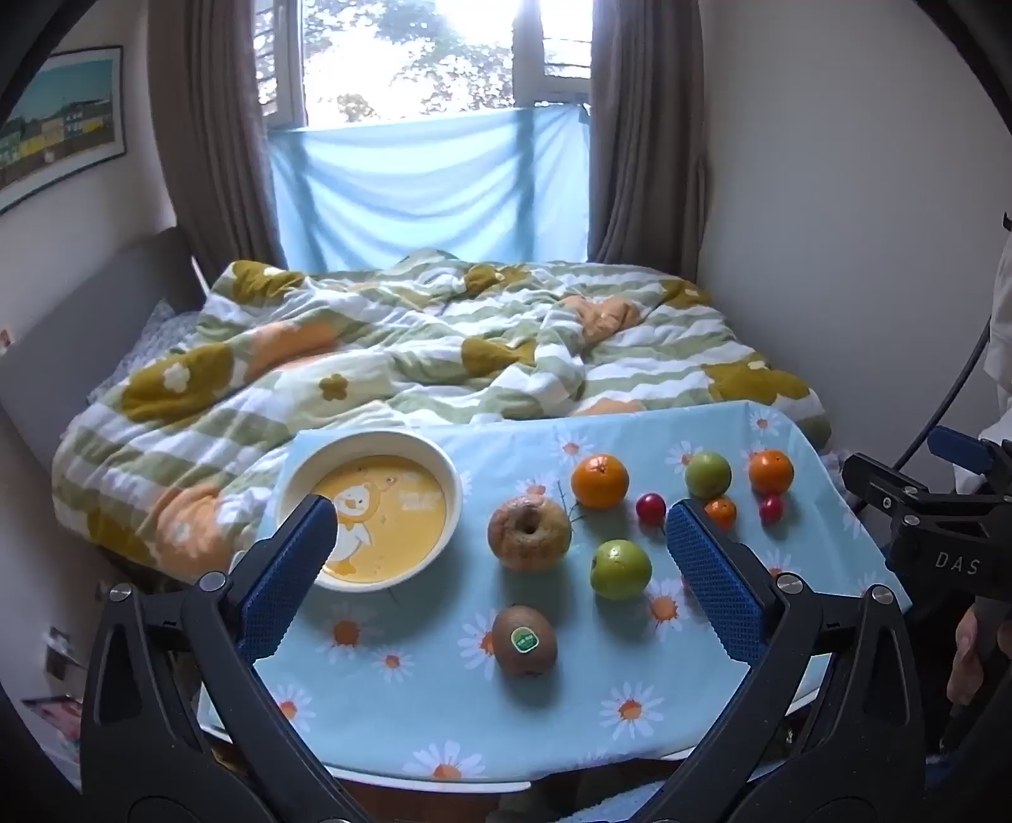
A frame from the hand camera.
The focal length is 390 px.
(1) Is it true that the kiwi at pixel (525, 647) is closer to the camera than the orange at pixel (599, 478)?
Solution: yes
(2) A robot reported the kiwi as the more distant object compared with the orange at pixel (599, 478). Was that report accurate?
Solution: no
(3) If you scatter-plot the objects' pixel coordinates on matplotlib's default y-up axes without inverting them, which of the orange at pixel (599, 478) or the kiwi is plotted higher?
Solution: the kiwi
